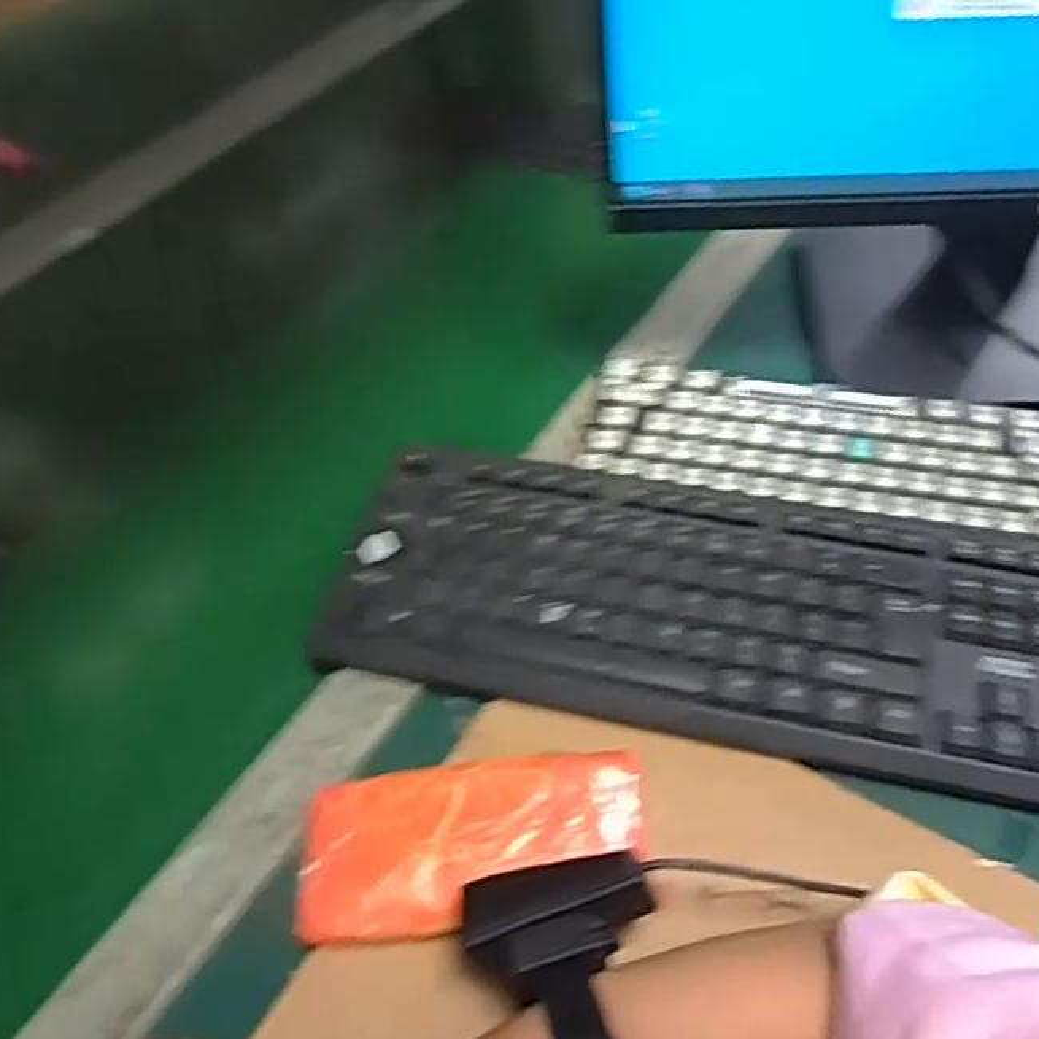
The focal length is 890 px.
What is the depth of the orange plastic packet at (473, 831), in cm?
37.1
